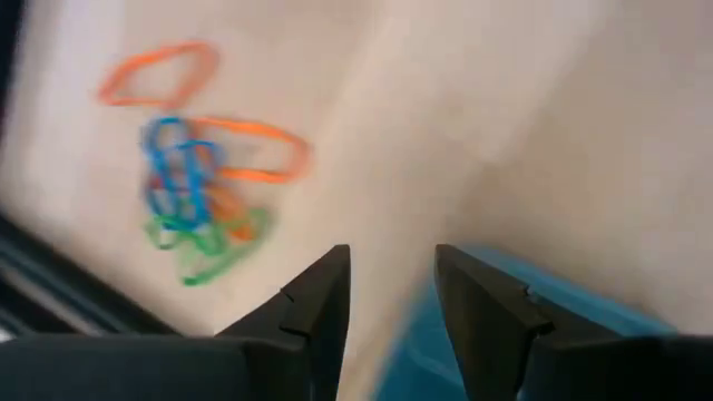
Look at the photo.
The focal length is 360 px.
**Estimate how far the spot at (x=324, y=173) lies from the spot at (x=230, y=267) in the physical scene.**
About 93 mm

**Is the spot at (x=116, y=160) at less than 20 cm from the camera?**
No

